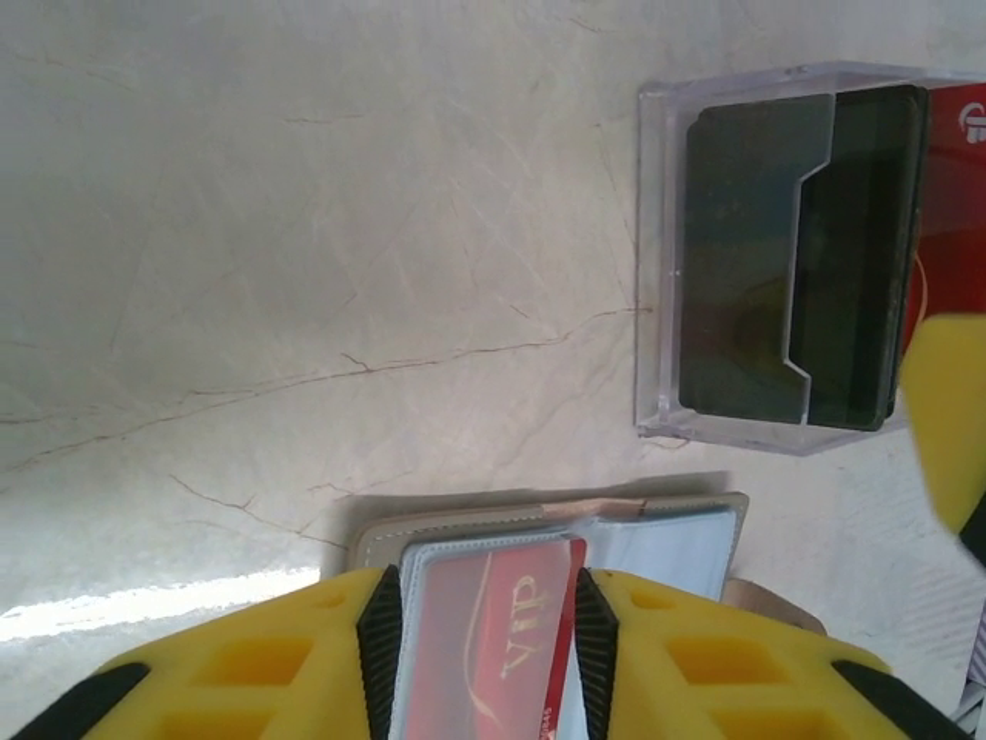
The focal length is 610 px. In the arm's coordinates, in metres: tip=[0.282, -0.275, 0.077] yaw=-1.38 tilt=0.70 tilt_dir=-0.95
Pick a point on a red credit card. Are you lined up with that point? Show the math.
Red credit card: at (949, 270)
Where the gripper would land if it went straight down: (332, 491)
Offset right in the picture ≈ 0.166 m
Offset up in the picture ≈ 0.047 m
Picture right, in the arm's axes = (cos(yaw), sin(yaw)) = (cos(-1.38), sin(-1.38)) = (0.190, -0.982)
Picture up, in the arm's axes = (-sin(yaw), cos(yaw)) = (0.982, 0.190)
Move = offset right × picture right + offset up × picture up = 0.166 × (0.190, -0.982) + 0.047 × (0.982, 0.190) = (0.078, -0.154) m
Goal = tip + move = (0.282, -0.275) + (0.078, -0.154) = (0.360, -0.429) m
Distance to move = √(0.078² + (-0.154)²) = 0.173 m
Lined up (within 0.02 m)? 0.173 ≥ 0.02, so no
